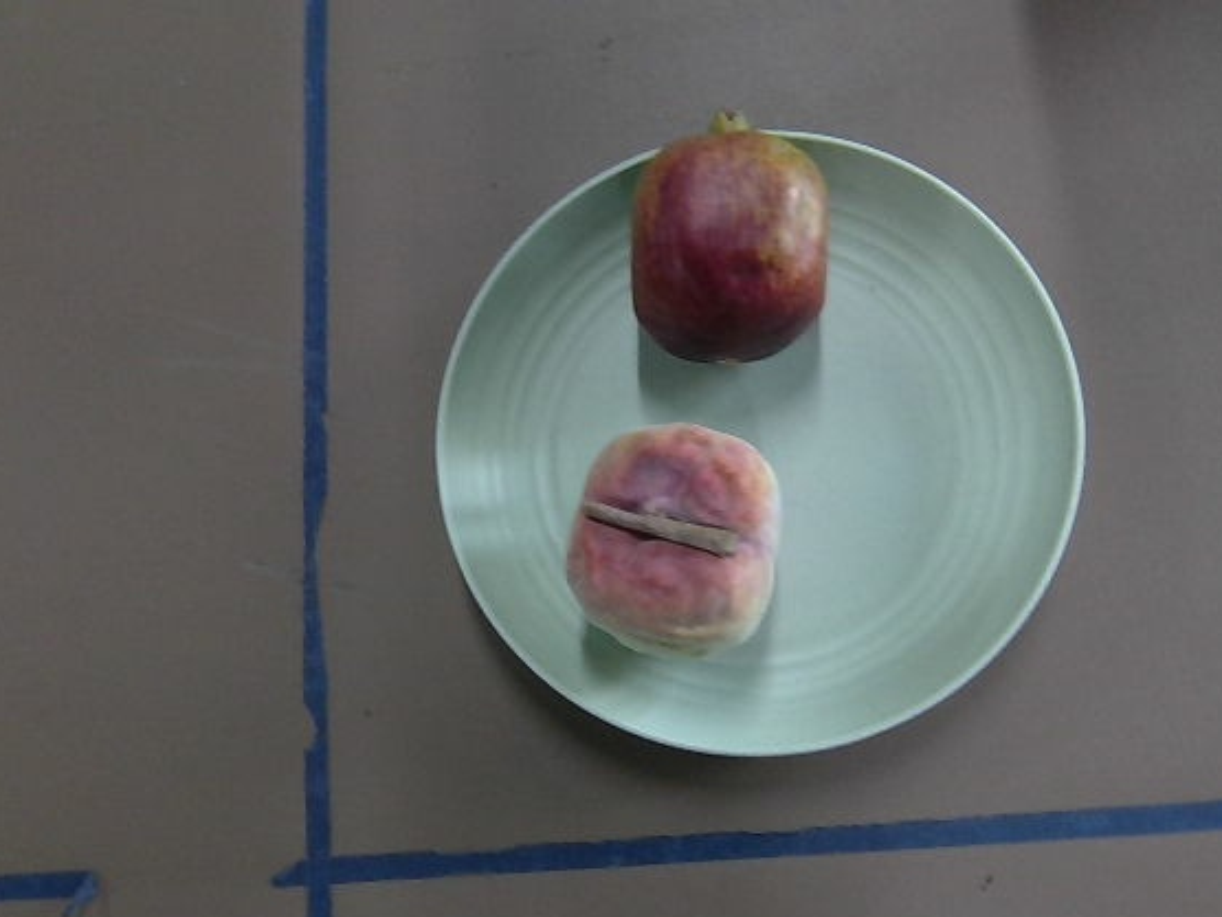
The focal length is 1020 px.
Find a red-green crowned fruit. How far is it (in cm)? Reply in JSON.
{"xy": [728, 240], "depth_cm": 32.5}
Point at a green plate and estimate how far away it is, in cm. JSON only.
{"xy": [941, 462], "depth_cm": 37.4}
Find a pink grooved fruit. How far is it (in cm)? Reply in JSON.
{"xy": [673, 537], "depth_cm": 31.5}
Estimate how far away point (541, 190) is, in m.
0.417
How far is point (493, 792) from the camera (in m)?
0.382
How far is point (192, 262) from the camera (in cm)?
43.0
